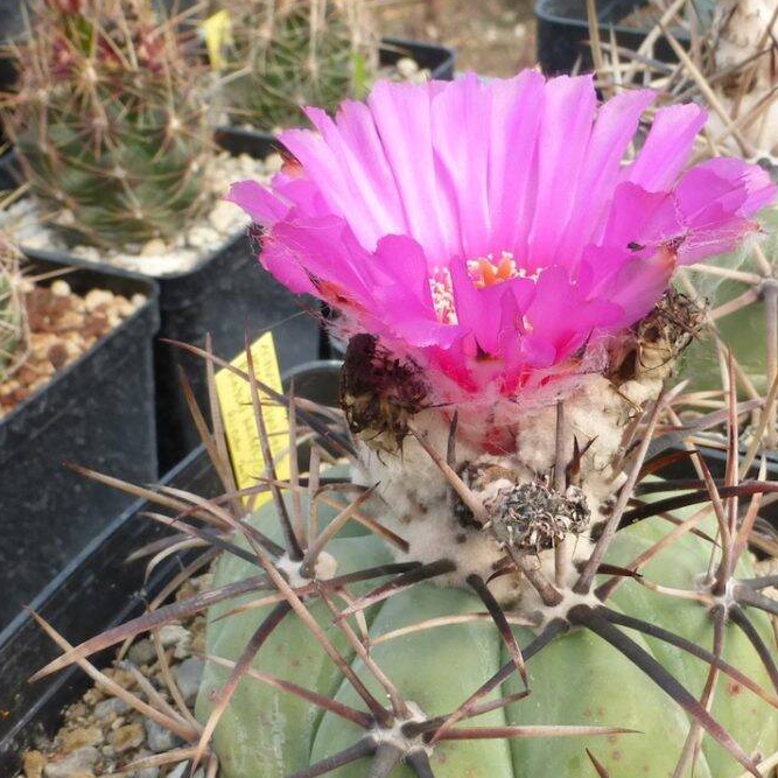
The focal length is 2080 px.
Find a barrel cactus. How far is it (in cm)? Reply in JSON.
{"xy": [484, 537], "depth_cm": 28.1}
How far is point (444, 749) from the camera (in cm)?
27.9
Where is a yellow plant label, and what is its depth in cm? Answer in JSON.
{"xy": [246, 419], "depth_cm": 36.9}
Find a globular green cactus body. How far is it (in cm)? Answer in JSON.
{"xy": [481, 773], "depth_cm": 28.0}
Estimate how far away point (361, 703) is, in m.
0.283
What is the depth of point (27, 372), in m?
0.458
